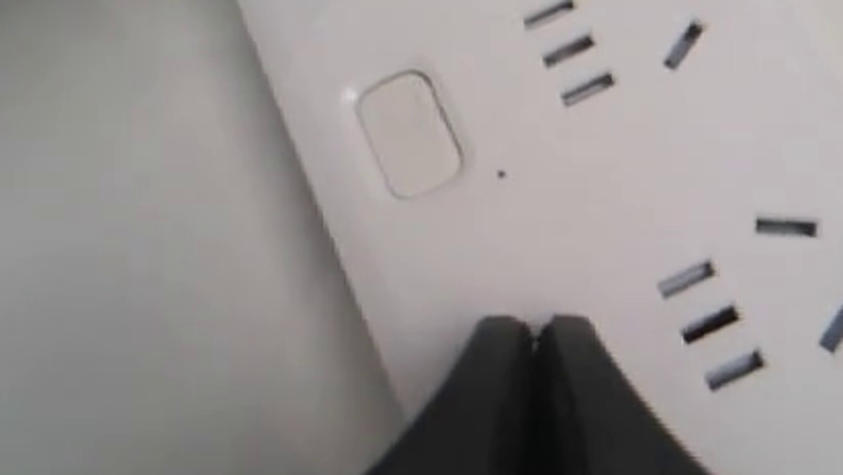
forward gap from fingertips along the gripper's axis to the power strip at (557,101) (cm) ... 3
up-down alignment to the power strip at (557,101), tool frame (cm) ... up 3
